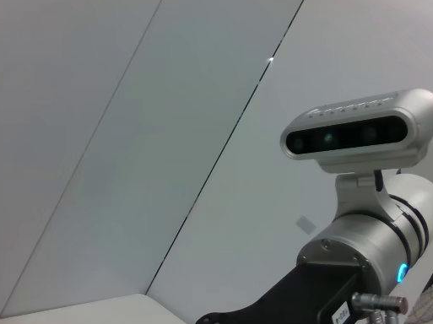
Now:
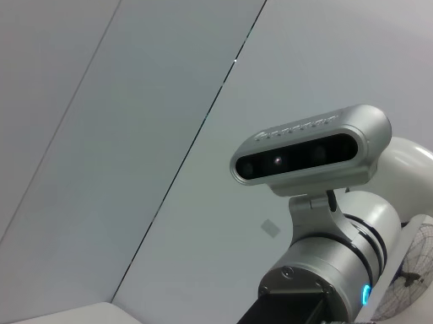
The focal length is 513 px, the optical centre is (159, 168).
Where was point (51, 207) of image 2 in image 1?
[91, 199]
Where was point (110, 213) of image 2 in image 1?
[147, 206]
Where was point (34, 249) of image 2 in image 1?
[74, 238]
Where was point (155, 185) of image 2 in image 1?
[190, 180]
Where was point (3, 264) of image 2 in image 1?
[46, 252]
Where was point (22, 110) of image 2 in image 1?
[66, 104]
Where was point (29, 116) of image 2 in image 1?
[73, 111]
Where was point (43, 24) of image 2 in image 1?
[88, 22]
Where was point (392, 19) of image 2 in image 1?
[432, 17]
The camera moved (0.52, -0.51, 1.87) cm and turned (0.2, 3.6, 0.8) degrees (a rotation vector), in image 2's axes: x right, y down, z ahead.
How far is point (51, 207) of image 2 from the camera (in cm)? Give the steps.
Match in image 1: (91, 199)
Lens distortion: small
Without the rotation = (91, 199) rotated by (-0.2, -3.6, -0.8) degrees = (58, 202)
Parallax in x = 58 - 51 = 7 px, too small to triangulate
Depth ≈ 65.7 cm
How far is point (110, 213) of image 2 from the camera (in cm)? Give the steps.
Match in image 1: (147, 206)
Lens distortion: small
Without the rotation = (147, 206) rotated by (-0.2, -3.6, -0.8) degrees = (115, 208)
Parallax in x = 115 - 110 = 5 px, too small to triangulate
Depth ≈ 80.1 cm
